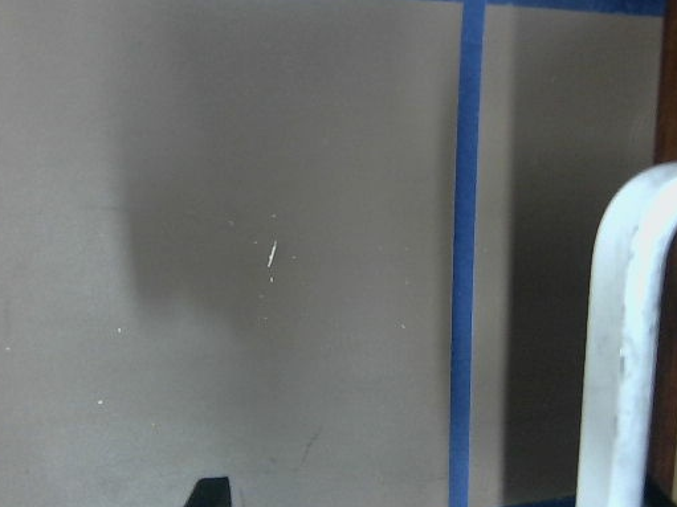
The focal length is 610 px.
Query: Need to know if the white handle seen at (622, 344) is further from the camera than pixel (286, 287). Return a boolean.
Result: False
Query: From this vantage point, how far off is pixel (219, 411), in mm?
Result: 257 millimetres.
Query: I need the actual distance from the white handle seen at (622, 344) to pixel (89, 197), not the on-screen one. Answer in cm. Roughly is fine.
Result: 19 centimetres.
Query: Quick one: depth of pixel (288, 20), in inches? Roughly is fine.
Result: 9 inches.
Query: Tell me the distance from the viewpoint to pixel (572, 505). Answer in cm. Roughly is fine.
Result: 31 centimetres.
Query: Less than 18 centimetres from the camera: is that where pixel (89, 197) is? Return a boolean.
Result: False
